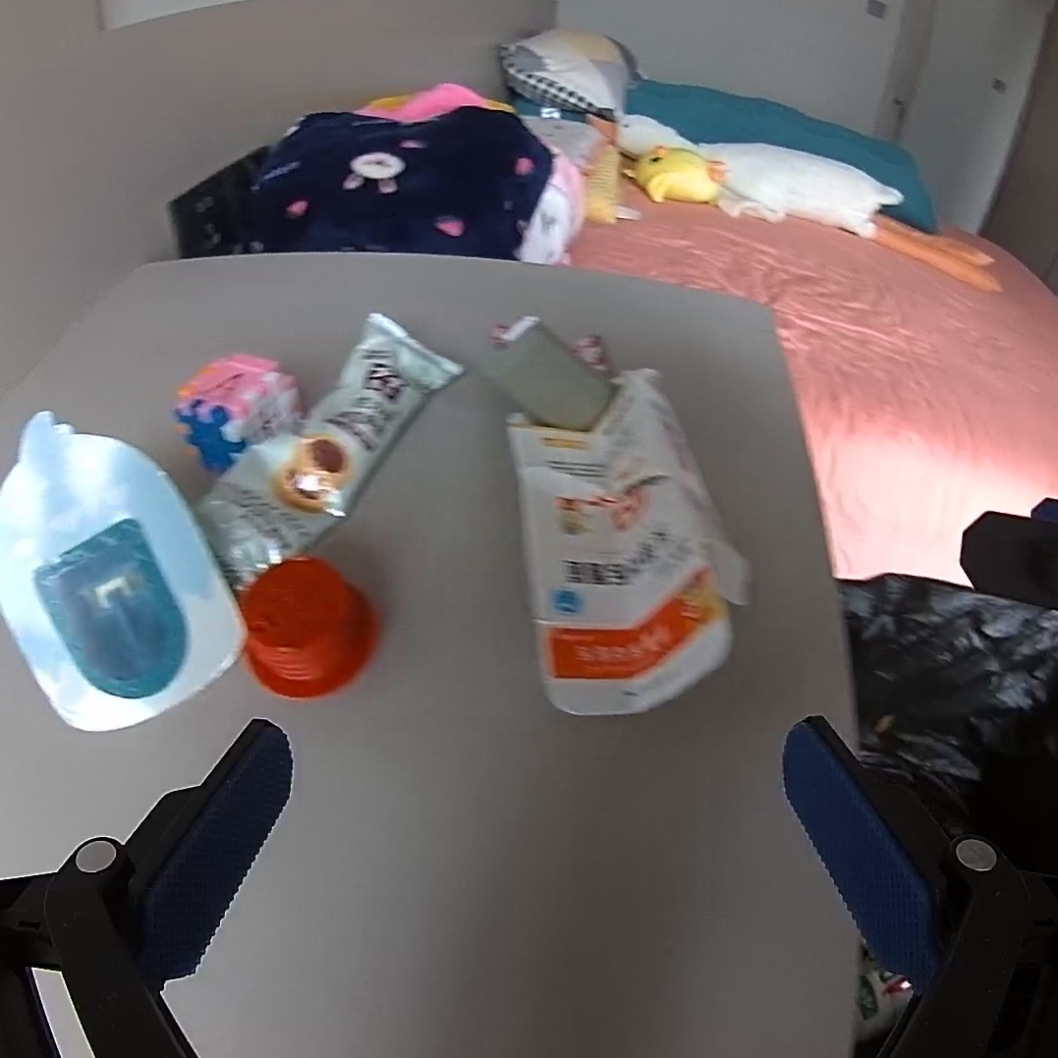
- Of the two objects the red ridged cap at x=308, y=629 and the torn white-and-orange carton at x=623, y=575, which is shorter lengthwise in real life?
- The red ridged cap.
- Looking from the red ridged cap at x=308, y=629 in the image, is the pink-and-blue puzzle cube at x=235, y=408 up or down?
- Up.
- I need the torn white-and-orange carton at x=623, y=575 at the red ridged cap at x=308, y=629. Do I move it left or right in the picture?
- Left.
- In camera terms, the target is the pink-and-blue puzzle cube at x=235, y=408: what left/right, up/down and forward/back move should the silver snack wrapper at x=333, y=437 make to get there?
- Left by 4 centimetres, then up by 1 centimetre, then back by 1 centimetre.
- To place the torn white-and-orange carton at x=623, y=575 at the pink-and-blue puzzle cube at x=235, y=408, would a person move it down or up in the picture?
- Up.
